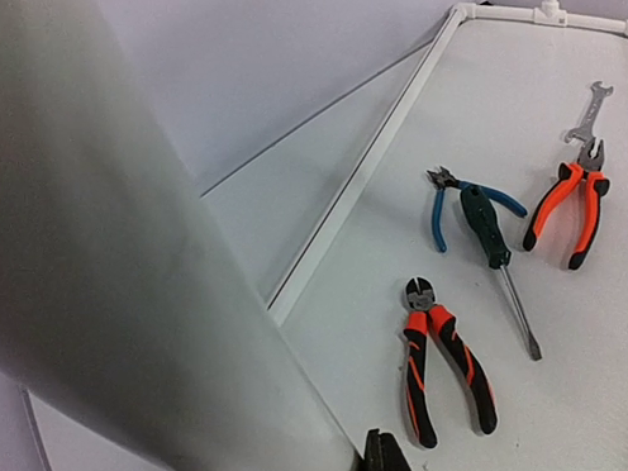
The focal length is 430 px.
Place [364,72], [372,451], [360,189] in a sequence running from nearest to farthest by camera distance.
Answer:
[372,451]
[360,189]
[364,72]

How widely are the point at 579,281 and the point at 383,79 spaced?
18.31 inches

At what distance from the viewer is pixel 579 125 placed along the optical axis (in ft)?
1.62

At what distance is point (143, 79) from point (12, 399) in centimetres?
42.6

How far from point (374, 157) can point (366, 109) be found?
13.1 cm

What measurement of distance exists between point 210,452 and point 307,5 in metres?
0.64

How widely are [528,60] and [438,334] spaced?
0.53m

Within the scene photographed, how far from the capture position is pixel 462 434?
29.9 centimetres

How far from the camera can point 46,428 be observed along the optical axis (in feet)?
1.27

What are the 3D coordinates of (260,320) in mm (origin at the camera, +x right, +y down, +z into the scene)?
(-8, 12, 61)

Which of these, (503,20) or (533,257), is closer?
(533,257)

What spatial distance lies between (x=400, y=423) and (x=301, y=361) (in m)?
0.11

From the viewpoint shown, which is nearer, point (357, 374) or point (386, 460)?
point (386, 460)

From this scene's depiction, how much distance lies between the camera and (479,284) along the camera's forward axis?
0.39m

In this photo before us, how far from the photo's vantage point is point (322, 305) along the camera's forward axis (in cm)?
41.6

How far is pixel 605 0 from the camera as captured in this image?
636mm

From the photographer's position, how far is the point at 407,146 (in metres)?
0.55

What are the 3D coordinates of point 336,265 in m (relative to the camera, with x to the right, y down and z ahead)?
(0.023, 0.031, 0.445)

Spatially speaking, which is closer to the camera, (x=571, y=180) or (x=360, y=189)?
(x=571, y=180)

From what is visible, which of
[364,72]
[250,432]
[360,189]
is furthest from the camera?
[364,72]

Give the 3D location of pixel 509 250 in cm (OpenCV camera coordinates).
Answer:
(19.3, 1.4, 40.0)

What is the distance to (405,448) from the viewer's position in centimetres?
30.3

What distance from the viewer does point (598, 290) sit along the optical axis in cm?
34.2
